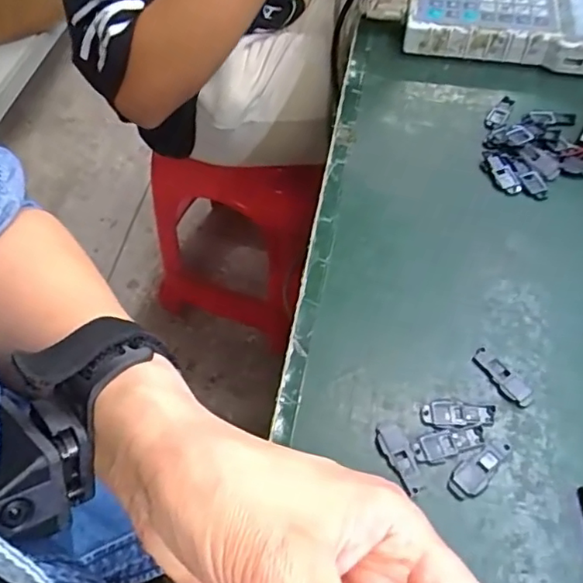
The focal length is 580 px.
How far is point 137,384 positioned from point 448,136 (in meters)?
0.332

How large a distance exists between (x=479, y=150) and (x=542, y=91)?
0.097 metres

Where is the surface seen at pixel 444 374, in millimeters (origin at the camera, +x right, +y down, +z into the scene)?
(89, 48, 343)

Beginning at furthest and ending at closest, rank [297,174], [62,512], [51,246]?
[297,174] → [51,246] → [62,512]

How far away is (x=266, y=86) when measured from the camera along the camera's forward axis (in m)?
0.693

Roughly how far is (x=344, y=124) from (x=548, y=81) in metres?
0.182

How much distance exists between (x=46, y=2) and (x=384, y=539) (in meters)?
1.402

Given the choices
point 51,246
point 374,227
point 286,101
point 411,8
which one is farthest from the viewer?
point 286,101

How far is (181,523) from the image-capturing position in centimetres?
18.3

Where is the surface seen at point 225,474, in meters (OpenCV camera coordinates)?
(-0.021, 0.058, 0.187)

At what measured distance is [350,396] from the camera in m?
0.336

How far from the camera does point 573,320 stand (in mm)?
364

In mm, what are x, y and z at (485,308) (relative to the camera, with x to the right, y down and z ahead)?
(121, 10, 367)

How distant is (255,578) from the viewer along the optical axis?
166mm

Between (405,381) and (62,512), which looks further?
(405,381)

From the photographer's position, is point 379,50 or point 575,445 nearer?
point 575,445

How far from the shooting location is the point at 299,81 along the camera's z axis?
2.250ft

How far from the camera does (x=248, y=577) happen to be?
167mm

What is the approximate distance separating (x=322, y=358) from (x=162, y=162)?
60.3 cm

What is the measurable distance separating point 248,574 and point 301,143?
2.074 ft

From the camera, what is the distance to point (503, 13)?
498 millimetres

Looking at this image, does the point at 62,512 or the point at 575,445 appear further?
the point at 575,445

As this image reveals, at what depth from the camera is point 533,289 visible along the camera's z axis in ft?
1.233
